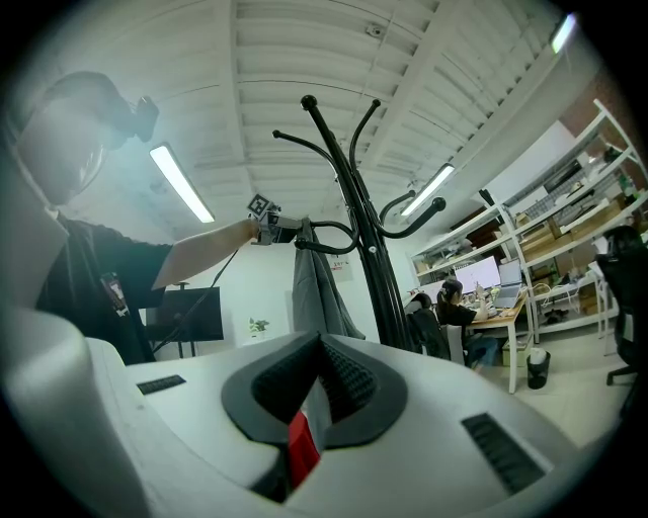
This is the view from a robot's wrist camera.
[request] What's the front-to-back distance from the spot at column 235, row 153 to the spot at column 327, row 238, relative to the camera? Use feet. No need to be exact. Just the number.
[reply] 5
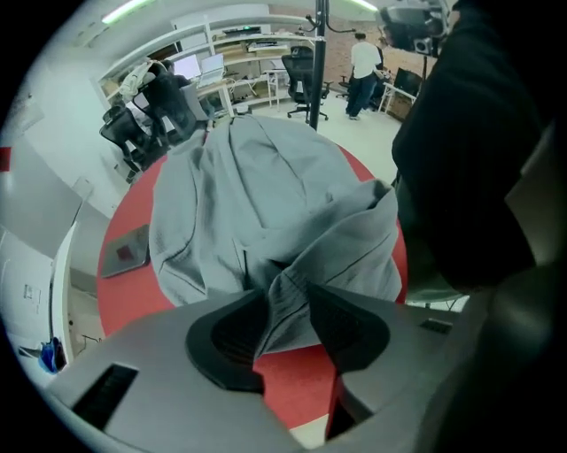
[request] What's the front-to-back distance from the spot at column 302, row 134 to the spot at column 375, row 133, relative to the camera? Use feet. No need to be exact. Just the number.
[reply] 5
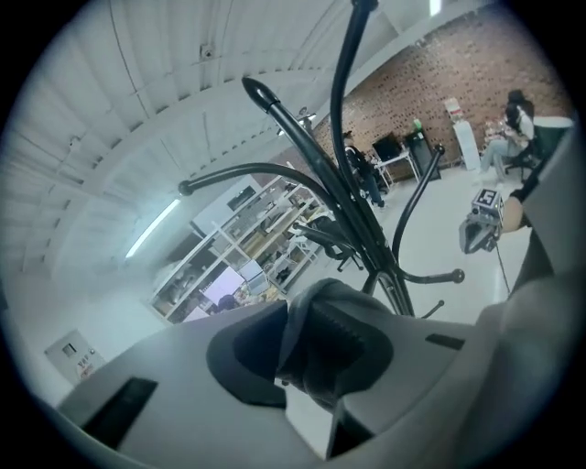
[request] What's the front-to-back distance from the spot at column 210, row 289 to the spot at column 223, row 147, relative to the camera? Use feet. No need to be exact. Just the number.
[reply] 1
